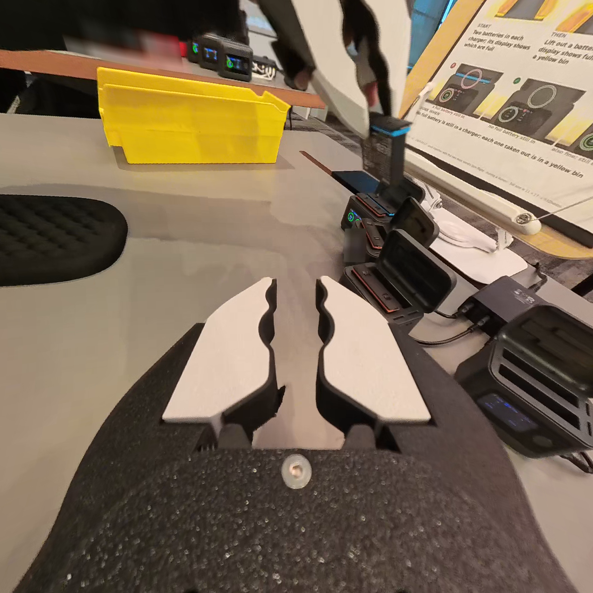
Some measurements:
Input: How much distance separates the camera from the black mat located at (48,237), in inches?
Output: approx. 9.2 in
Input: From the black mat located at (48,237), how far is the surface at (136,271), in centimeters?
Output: approx. 8.0 cm
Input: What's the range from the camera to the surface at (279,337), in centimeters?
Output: approx. 23.2 cm
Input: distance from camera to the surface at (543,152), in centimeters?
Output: approx. 26.6 cm
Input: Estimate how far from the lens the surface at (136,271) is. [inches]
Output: approx. 9.9 in
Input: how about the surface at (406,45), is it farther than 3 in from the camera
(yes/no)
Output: yes
